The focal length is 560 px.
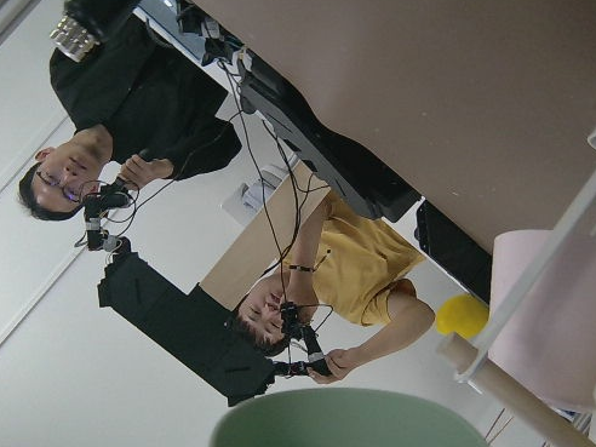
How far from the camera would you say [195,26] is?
0.898 metres

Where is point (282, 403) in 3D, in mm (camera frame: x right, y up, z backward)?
(-5, -56, -171)

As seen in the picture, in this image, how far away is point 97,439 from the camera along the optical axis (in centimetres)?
236.3

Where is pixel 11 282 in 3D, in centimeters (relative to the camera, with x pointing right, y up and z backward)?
(-123.6, -25.7, -243.1)

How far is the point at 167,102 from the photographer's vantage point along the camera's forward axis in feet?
5.411

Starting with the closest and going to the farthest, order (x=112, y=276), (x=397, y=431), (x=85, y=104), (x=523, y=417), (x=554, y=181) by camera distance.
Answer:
(x=397, y=431), (x=523, y=417), (x=554, y=181), (x=112, y=276), (x=85, y=104)

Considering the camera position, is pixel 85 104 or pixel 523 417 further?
pixel 85 104

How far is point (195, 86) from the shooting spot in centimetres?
166.9

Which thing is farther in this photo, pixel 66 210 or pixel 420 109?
pixel 66 210

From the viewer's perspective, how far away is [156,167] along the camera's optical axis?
146.3 cm

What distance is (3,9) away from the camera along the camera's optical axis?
0.584m

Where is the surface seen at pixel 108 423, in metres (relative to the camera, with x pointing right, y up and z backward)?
(-0.806, -0.851, -2.369)

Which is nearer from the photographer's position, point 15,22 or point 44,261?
point 15,22

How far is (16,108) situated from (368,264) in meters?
1.818

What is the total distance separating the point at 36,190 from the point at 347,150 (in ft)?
4.157

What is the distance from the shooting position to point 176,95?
5.396 feet

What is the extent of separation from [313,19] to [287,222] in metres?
0.789

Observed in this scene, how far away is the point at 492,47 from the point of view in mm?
349

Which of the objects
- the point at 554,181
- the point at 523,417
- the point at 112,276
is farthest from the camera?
the point at 112,276

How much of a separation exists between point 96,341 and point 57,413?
34.4cm

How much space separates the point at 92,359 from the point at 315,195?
160.0 centimetres

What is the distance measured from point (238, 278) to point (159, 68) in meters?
0.756

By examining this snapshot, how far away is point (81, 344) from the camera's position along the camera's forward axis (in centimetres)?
239.5
